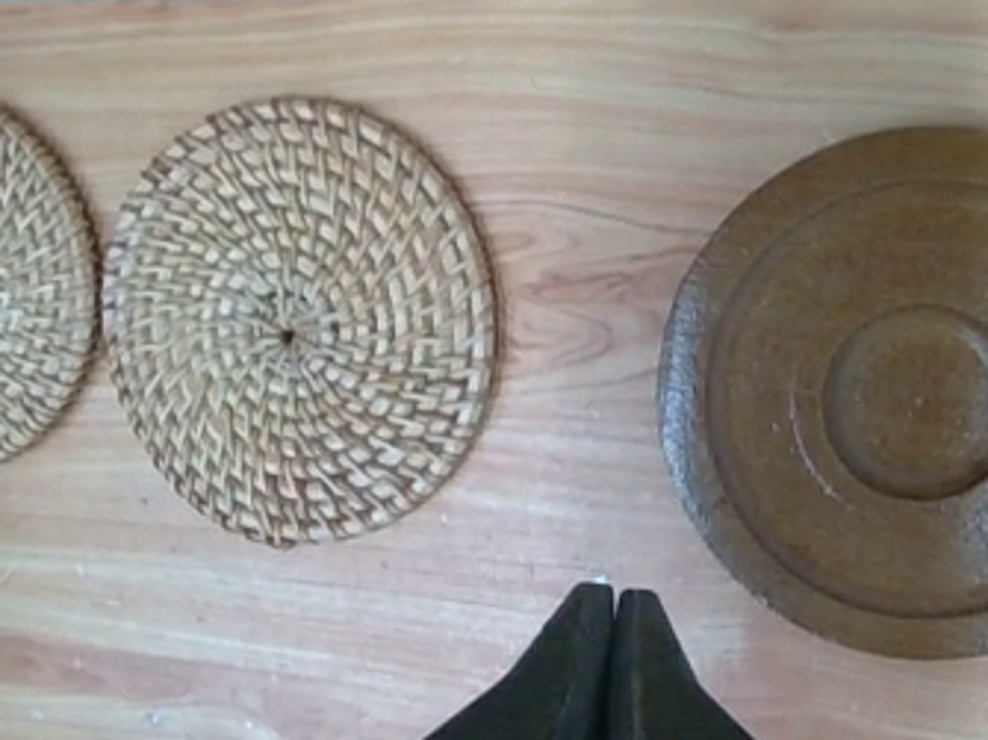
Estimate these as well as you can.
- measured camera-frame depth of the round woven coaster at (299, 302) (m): 0.273
